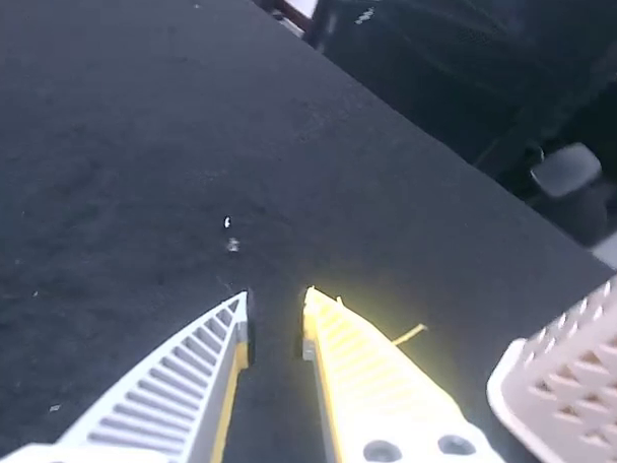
**Question:** Is the point at 406,164 more than 9.6 inches from where the picture was taken?
**Answer:** Yes.

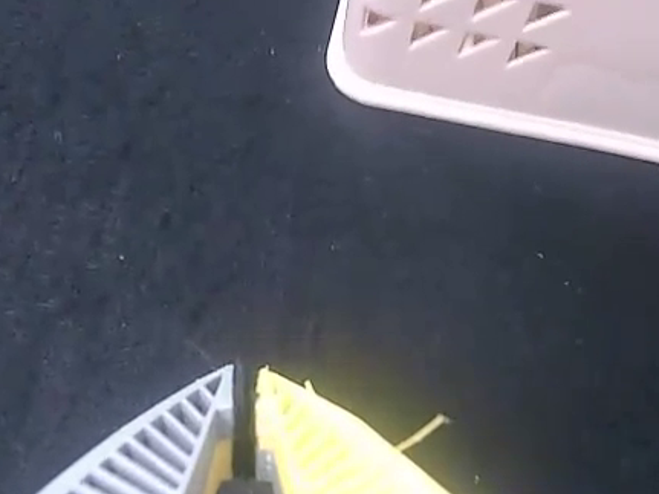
**Question:** Is the point at 11,384 more than 20 inches from where the picture was taken?
**Answer:** No.

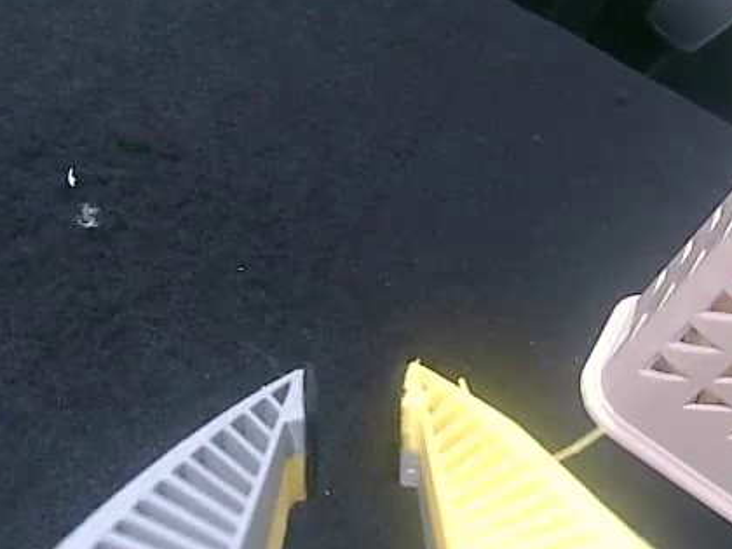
**Question:** Is the point at 511,480 more than 2.1 inches from where the picture was taken?
**Answer:** Yes.

